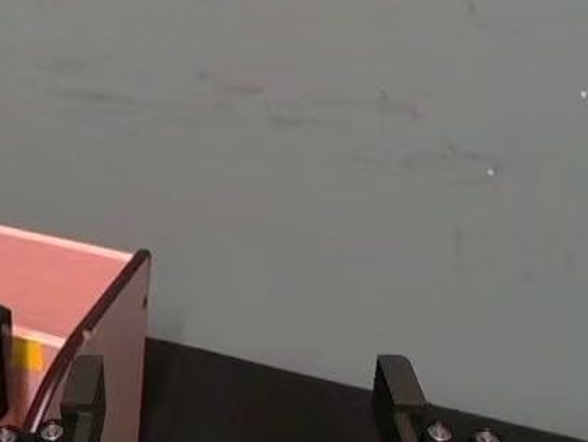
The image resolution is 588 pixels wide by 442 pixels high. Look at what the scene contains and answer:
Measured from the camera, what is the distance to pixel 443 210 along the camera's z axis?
407 mm

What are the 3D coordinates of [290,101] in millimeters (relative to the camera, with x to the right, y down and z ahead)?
(-3, -71, 394)

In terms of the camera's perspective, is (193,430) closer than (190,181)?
Yes

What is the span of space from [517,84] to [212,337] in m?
0.253

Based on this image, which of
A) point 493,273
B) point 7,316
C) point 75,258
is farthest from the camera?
point 493,273

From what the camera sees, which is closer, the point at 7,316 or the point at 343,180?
the point at 7,316

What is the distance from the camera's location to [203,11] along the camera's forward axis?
380 millimetres

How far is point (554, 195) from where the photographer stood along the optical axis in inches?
15.50

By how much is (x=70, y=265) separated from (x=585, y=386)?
0.321 metres

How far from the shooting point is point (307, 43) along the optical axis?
378 millimetres

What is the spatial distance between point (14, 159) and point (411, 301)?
277mm

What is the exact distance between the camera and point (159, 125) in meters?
0.412

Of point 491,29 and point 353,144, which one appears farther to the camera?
point 353,144

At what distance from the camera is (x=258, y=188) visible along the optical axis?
41.9 cm

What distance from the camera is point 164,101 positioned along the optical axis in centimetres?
40.6

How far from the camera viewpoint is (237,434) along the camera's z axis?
385 mm

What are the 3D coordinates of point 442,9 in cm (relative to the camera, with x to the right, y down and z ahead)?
(7.8, -11.3, 36.1)

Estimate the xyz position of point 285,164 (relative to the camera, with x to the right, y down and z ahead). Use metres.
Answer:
(-0.006, -0.035, 0.411)

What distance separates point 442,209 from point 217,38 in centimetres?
16.5

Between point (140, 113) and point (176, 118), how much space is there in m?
0.024

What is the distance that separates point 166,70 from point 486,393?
0.285 metres

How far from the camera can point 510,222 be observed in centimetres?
40.4

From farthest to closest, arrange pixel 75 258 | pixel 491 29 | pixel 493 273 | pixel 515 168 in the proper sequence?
pixel 493 273 > pixel 515 168 > pixel 491 29 > pixel 75 258
